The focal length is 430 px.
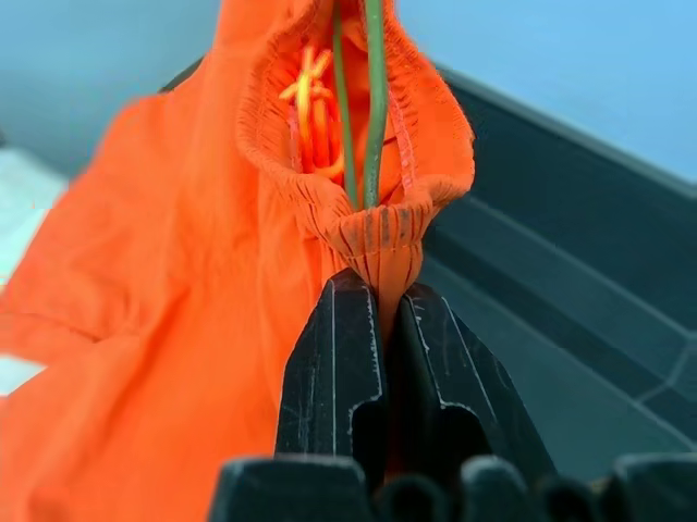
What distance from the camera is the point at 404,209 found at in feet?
0.249

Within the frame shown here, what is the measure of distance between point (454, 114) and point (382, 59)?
0.023m

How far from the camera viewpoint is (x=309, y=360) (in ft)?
0.216

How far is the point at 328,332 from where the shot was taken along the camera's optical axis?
6.9cm

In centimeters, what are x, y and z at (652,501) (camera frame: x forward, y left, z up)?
(4.8, -3.5, -2.7)

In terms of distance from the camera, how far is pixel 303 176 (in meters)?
0.095

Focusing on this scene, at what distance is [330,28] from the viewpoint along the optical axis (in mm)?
134

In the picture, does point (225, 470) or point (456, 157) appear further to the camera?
point (456, 157)

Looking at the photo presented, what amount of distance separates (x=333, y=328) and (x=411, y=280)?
19mm

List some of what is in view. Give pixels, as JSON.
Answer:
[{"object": "wire hanger", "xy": [374, 98]}]

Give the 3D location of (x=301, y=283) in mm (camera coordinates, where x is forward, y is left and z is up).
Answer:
(120, 12, -7)

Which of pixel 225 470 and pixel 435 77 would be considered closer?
pixel 225 470

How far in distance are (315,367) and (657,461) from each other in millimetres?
44

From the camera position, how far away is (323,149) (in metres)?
0.125

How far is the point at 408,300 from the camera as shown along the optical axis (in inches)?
3.01

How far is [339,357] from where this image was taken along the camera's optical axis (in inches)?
2.54

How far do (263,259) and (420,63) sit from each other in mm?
70

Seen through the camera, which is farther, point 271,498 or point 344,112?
point 344,112
